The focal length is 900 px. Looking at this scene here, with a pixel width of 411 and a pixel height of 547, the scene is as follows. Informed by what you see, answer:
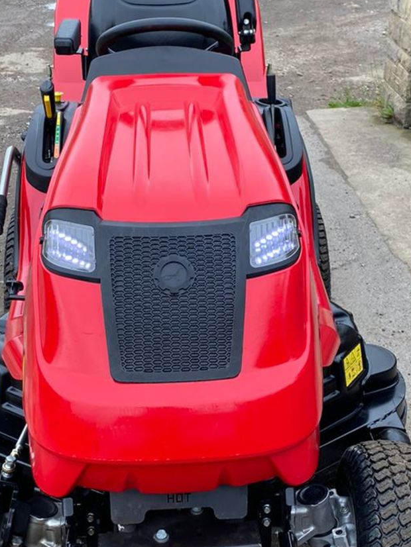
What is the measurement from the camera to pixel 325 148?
601 centimetres

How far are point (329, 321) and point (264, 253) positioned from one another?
2.07 feet

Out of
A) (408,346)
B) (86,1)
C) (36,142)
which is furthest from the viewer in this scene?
(86,1)

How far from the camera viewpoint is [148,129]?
7.76 feet

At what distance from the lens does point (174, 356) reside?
2007mm

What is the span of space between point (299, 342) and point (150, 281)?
14.8 inches

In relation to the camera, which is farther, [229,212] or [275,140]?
[275,140]

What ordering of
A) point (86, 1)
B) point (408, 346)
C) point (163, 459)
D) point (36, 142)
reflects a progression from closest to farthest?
point (163, 459) < point (36, 142) < point (408, 346) < point (86, 1)

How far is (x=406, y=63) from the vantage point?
6.20 m

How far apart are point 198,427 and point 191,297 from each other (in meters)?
0.29

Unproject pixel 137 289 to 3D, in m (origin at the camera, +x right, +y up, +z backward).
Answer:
(-0.15, -0.03, -2.03)

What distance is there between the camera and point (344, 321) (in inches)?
107

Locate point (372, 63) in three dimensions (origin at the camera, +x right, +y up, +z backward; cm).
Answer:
(157, 198, -830)

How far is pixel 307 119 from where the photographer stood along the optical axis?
260 inches

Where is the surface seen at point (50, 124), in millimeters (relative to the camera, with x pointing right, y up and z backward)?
(-537, 522, -3139)

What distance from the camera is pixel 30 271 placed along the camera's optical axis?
2.39 meters

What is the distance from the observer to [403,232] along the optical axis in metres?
4.82

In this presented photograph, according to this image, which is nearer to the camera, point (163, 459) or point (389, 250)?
point (163, 459)

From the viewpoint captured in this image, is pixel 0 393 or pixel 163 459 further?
pixel 0 393

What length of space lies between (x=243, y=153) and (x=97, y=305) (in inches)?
22.2

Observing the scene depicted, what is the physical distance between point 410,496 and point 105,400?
0.81 metres

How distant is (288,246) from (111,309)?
17.3 inches

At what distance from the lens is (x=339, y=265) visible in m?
4.48
